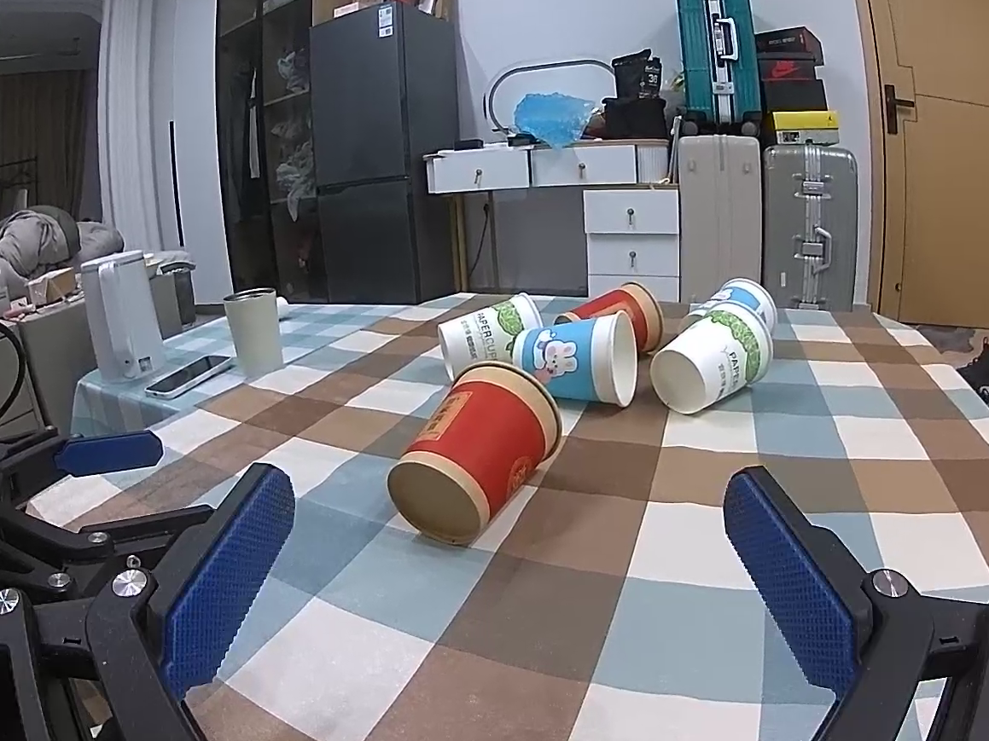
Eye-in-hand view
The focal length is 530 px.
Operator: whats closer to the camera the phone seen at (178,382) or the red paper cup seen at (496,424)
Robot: red paper cup
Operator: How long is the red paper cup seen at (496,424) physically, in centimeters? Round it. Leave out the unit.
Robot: 11
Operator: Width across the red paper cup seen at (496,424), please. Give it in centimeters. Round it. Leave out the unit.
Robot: 6
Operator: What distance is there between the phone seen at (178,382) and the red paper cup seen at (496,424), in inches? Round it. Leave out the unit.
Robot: 29
